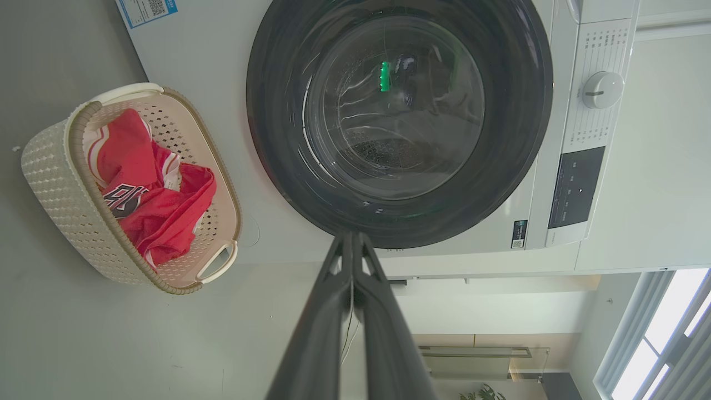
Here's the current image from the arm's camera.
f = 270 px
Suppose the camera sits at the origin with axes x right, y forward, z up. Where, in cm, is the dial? (39.5, 42.0, 20.1)
